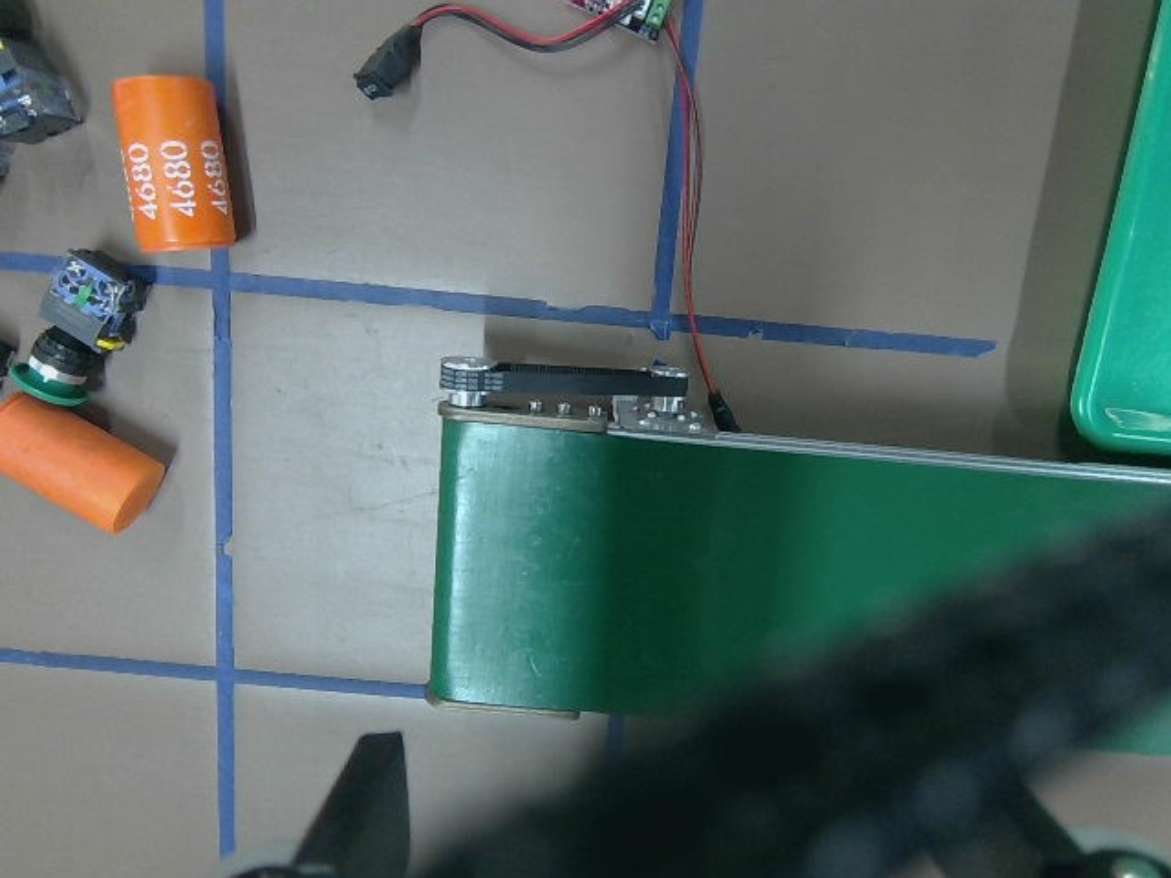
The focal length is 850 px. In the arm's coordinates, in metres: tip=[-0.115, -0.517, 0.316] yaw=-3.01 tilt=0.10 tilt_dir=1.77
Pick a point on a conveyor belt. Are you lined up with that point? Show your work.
Conveyor belt: at (586, 551)
Going straight down, the gripper lands at: (615, 450)
Offset right in the picture ~ -0.015 m
Offset up in the picture ~ -0.051 m
Picture right, in the arm's axes = (cos(yaw), sin(yaw)) = (cos(-3.01), sin(-3.01)) = (-0.991, -0.131)
Picture up, in the arm's axes = (-sin(yaw), cos(yaw)) = (0.131, -0.991)
Move = offset right * picture right + offset up * picture up = -0.015 * (-0.991, -0.131) + (-0.051) * (0.131, -0.991) = (0.008, 0.053) m
Target = tip + move = (-0.115, -0.517) + (0.008, 0.053) = (-0.107, -0.464) m
Length of the move = sqrt(0.008**2 + 0.053**2) = 0.054 m
Lined up (within 0.02 m)? 0.054 >= 0.02, so no
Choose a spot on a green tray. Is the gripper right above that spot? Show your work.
Green tray: at (1120, 275)
Going straight down, the gripper lands at: (615, 450)
Offset right in the picture ~ 0.263 m
Offset up in the picture ~ 0.076 m
Picture right, in the arm's axes = (cos(yaw), sin(yaw)) = (cos(-3.01), sin(-3.01)) = (-0.991, -0.131)
Picture up, in the arm's axes = (-sin(yaw), cos(yaw)) = (0.131, -0.991)
Move = offset right * picture right + offset up * picture up = 0.263 * (-0.991, -0.131) + 0.076 * (0.131, -0.991) = (-0.251, -0.110) m
Target = tip + move = (-0.115, -0.517) + (-0.251, -0.110) = (-0.366, -0.627) m
Length of the move = sqrt((-0.251)**2 + (-0.110)**2) = 0.274 m
Lined up (within 0.02 m)? 0.274 >= 0.02, so no
